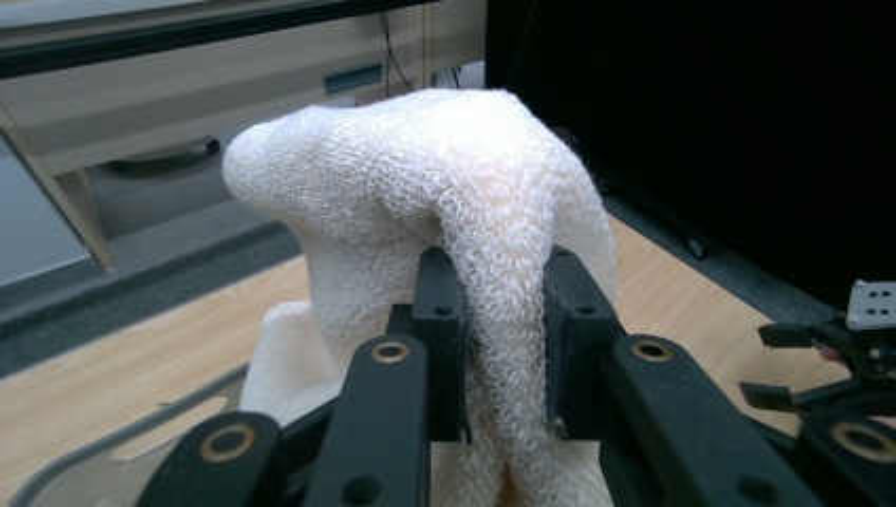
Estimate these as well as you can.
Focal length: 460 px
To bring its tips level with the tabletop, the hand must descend 12.4 inches.
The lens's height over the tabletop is 15.5 inches.
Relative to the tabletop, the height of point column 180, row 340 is 0.0 inches.
